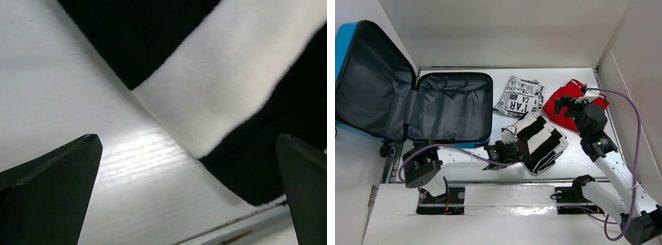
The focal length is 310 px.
So how far away from us is the table at (18,87) in this picture? (Unit: centimeters) Number only.
17.5
What's the camera depth reading for the spot at (304,203)? (Unit: centimeters) Number only.
10.6
How much more depth does the spot at (169,64) have than the spot at (312,186)? (Unit: centimeters) Number only.
6.5
how about the spot at (19,202), is it farther than 13 cm from the camera
no
Find the distance between the spot at (100,2) and the camera. (Unit: centimeters) Number only.
15.0
What's the depth of the spot at (250,168) in this frame? (Unit: centimeters) Number only.
20.0
Tell me the distance from the viewpoint to the spot at (19,242). (Unit: centimeters) Number only.
8.9
